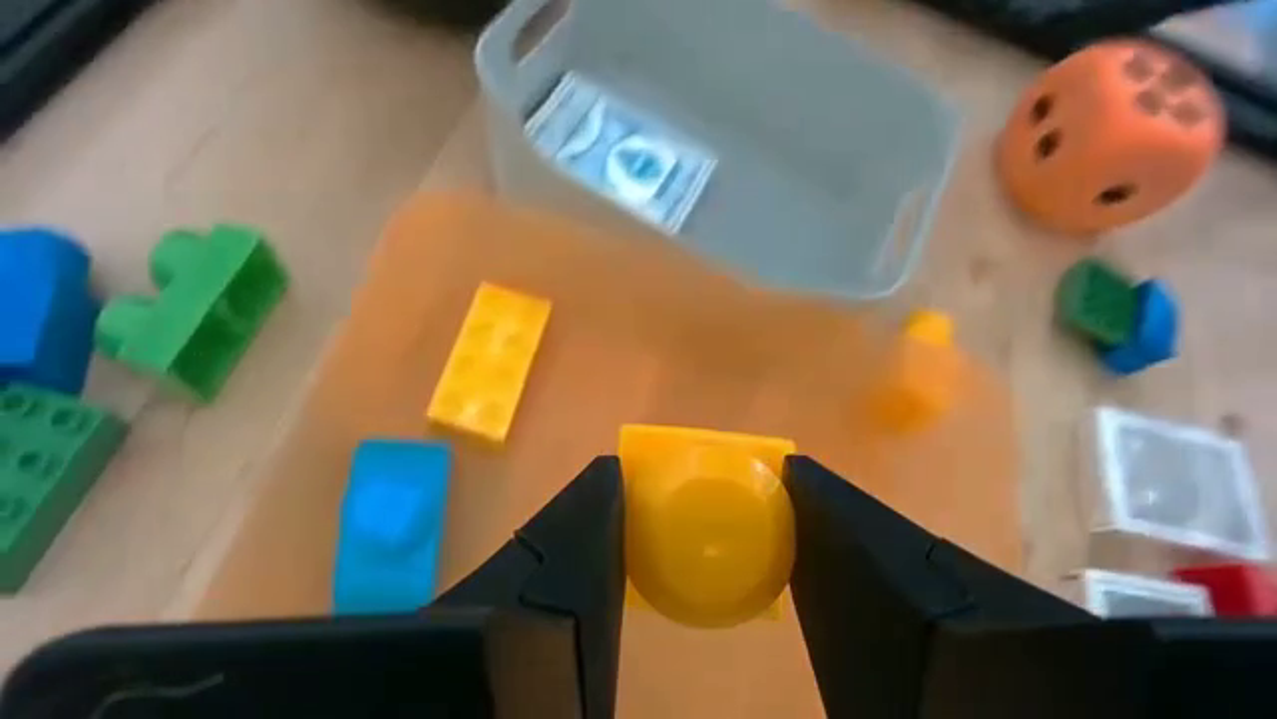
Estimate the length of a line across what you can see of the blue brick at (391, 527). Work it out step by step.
Actual span ≈ 3.2 cm
Edge pixels: (342, 522), (443, 533)
Apparent span = √((443 − 342)² + (533 − 522)²) = 102 px
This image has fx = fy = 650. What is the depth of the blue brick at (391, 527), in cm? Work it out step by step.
Distance = focal length × actual span / apparent span = 650 × 3.2 / 102 = 20.4 cm
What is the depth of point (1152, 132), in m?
0.34
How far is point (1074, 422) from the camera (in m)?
0.35
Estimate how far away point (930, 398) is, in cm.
29.2
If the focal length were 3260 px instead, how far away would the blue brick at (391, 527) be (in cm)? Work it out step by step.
Distance = focal length × actual span / apparent span = 3260 × 3.2 / 102 = 102.3 cm
